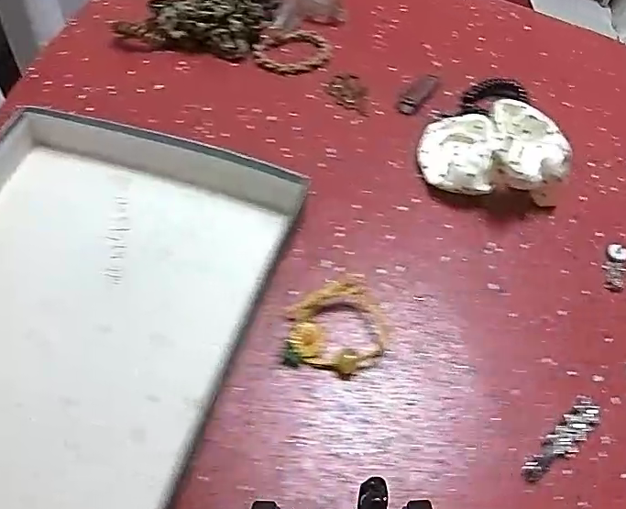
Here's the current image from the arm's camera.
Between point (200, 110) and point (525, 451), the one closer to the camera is point (525, 451).
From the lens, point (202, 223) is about 34 cm away.
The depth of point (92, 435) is 26 cm.
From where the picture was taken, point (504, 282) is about 33 cm away.
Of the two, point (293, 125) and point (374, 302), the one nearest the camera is point (374, 302).
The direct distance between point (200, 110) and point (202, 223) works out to 10 cm.
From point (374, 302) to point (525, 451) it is 12 cm.
